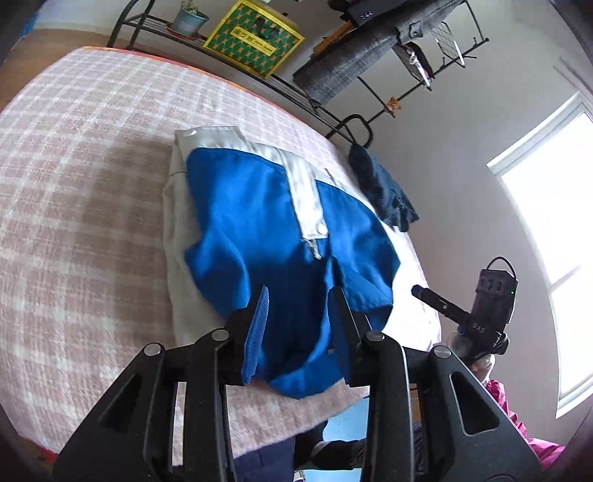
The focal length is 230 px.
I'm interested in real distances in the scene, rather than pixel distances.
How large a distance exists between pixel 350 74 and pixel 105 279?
111.7 cm

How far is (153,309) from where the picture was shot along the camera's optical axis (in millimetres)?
160

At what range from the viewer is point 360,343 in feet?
0.24

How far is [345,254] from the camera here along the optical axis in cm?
29.4

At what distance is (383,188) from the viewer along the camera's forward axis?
2.068ft

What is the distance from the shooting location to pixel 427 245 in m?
1.26

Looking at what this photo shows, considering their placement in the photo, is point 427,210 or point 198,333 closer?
point 198,333

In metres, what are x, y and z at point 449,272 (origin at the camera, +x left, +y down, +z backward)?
(-0.895, 0.230, -1.122)

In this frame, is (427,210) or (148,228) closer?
(148,228)

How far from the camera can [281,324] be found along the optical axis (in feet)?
0.64

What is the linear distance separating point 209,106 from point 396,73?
1.58 meters

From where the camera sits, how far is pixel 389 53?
112.5 cm

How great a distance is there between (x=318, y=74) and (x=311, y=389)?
101.8 cm

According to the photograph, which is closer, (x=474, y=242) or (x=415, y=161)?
(x=474, y=242)

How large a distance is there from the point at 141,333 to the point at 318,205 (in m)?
0.25

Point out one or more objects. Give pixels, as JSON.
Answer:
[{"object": "checked bed", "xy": [74, 185]}]

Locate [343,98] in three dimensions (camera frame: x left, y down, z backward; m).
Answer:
(-0.321, -0.967, -1.411)

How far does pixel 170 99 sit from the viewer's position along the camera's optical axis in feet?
0.95
